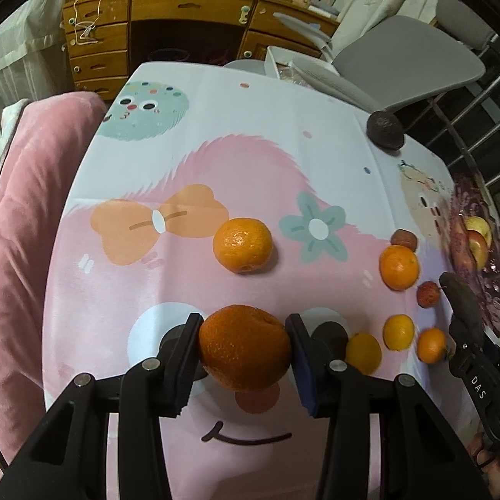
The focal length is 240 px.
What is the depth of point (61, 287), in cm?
14.2
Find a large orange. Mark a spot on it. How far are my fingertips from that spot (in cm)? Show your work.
Where the fingertips would meet: at (240, 323), depth ≈ 13.1 cm
Large orange: at (245, 348), depth ≈ 8.8 cm
Forward = object depth - fingertip depth = 8.8 - 13.1 = -4.3 cm
Right of the fingertips ≈ 0.2 cm
Down from the fingertips ≈ -0.1 cm
Straight-line distance = √(forward² + right² + down²) = √((-4.3)² + 0.2² + (-0.1)²) = 4.3 cm
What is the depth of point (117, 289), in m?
0.154
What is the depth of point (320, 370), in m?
0.073
